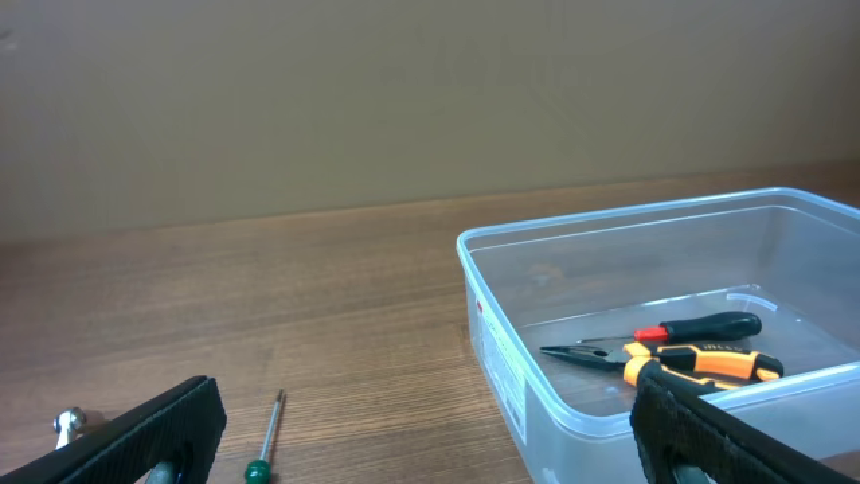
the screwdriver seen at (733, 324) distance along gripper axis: 8.2 in.
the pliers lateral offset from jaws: 5.9 in to the right.
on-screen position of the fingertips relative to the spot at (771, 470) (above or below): Above.
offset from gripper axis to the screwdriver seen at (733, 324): 9.4 in to the right, 5.3 in down.
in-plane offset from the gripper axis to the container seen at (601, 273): 5.7 in to the right, 4.5 in down.
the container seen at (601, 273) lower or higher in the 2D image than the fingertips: Higher.
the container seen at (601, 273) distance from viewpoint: 14.7 in.
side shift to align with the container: 5.7 in to the right.
